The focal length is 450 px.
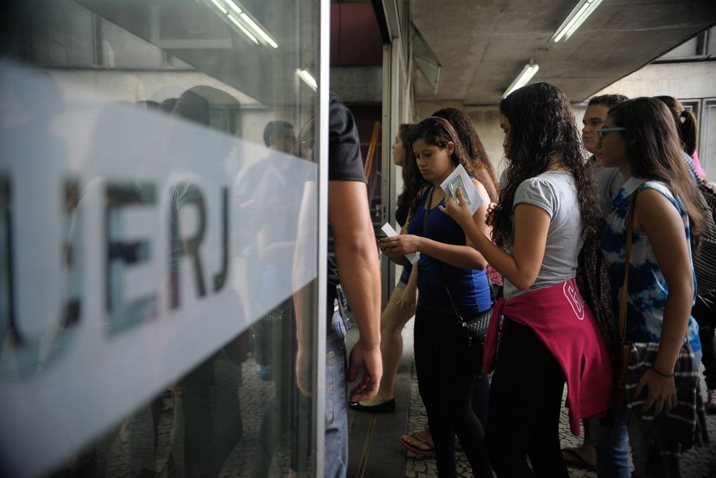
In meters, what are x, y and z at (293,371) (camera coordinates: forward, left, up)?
(0.92, 0.13, -0.27)

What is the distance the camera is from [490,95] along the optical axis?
38.7ft

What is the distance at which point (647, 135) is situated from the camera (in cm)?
145

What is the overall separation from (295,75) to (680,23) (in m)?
8.71

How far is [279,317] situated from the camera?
804 mm

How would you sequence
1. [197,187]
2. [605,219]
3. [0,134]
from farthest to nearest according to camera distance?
[605,219] > [197,187] > [0,134]

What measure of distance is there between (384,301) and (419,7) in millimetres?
4328

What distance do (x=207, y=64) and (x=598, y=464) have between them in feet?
5.85

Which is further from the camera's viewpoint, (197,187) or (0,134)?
(197,187)

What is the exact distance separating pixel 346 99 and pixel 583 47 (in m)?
4.44

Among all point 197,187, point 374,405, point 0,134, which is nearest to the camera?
point 0,134

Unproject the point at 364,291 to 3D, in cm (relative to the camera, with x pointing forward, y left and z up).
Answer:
(112, -2, -13)

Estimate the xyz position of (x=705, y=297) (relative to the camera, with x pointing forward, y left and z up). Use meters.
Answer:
(2.22, -1.73, -0.29)

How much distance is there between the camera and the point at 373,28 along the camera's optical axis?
8.77m

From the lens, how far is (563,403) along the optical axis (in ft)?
9.33

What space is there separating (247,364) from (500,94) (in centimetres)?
1209

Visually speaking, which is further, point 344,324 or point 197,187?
point 344,324

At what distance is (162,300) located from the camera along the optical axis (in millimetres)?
403

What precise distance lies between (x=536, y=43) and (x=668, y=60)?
20.6ft

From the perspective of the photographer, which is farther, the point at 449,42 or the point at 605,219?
the point at 449,42

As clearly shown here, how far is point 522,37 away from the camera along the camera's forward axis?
24.9 ft

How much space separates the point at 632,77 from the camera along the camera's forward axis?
1193cm

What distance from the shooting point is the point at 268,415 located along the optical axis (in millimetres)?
761
